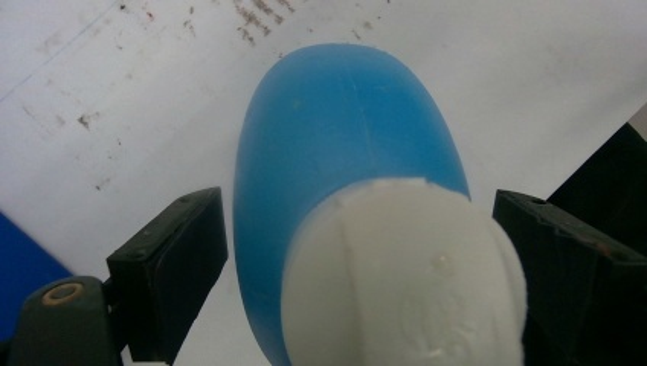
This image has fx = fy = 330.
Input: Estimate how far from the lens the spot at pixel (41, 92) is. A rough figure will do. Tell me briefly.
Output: Around 206 mm.
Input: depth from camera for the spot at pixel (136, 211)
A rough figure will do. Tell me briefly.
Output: About 217 mm from the camera.
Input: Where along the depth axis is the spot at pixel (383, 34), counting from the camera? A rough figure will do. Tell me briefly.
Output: Maybe 228 mm.
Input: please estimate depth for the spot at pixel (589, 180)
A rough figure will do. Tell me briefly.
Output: 339 mm.
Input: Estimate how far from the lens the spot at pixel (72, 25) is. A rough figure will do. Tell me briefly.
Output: Roughly 206 mm from the viewpoint.
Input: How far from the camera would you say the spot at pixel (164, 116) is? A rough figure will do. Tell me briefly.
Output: Somewhere near 215 mm.
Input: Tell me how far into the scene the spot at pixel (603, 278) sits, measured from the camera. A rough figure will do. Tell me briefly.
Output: Depth: 63 mm.
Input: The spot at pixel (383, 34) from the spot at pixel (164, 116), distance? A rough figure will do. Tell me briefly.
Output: Roughly 158 mm in a straight line.
